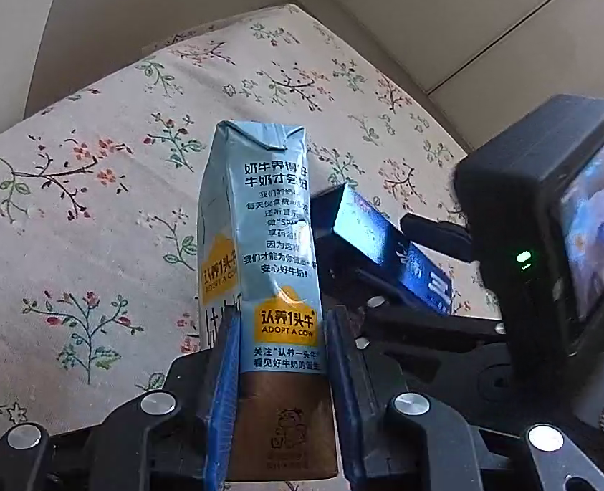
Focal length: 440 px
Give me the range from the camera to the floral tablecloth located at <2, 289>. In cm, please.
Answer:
16.7 cm.
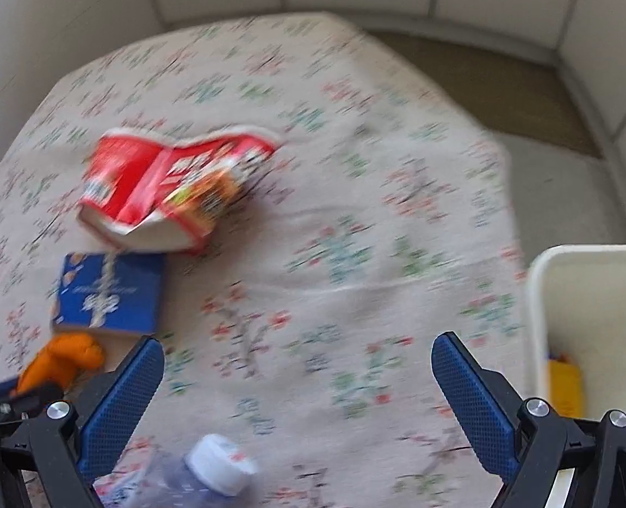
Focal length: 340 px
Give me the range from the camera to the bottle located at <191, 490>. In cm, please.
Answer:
14.5 cm.
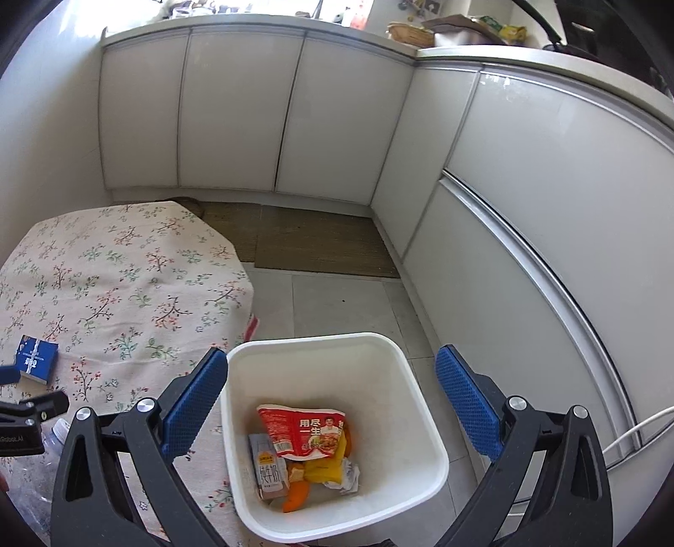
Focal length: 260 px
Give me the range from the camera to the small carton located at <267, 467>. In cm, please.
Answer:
32.4 cm.
